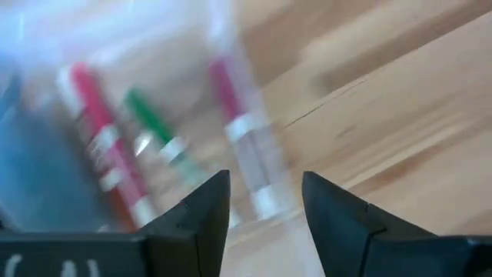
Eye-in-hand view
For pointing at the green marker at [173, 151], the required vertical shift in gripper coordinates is down.
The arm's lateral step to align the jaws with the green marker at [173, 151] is 71 millimetres left.
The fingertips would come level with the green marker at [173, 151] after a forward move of 89 millimetres.
